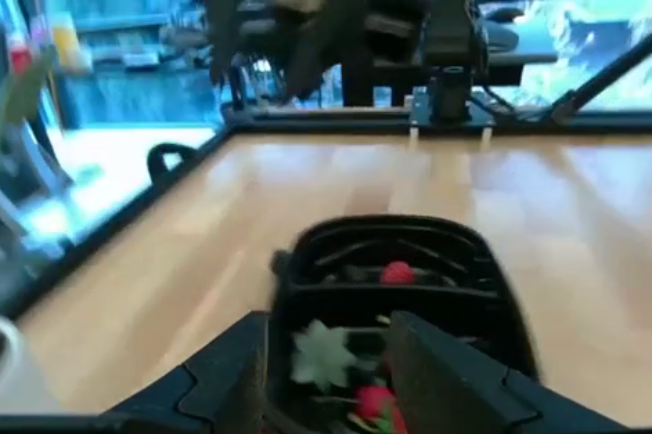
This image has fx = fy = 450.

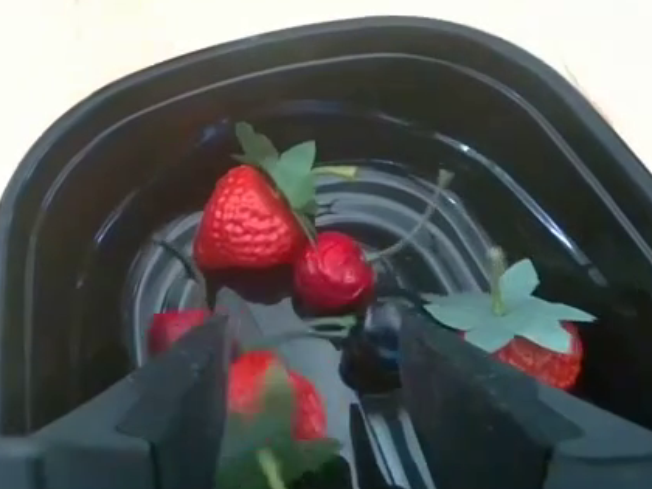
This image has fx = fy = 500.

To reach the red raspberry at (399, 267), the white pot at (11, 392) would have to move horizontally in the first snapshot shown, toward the right.
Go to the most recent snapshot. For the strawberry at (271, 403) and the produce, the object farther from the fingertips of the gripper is the produce.
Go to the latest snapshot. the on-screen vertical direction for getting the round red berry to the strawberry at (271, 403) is down
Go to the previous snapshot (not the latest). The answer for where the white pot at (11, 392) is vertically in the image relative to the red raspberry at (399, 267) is down.
